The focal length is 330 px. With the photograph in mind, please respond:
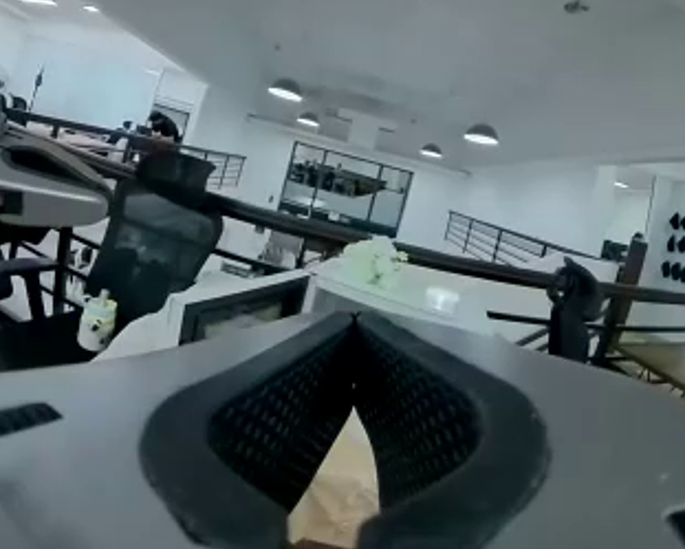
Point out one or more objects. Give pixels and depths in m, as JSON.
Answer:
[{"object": "microwave", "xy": [289, 298], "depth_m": 0.782}]

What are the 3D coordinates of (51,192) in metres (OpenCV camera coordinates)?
(-0.200, -0.039, 0.187)

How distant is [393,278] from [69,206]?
0.684m

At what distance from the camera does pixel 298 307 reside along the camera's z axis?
84.9 centimetres

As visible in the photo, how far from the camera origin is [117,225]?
118.5 centimetres

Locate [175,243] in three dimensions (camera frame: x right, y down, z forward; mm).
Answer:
(-601, -83, 1157)

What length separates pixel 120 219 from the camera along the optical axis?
1183mm

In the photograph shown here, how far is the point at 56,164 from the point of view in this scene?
8.22 inches

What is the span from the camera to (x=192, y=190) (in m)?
1.105

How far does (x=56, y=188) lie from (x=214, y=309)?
400mm

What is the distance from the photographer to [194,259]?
1146 millimetres

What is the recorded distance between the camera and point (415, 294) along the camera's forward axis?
2.756ft

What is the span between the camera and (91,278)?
46.40 inches
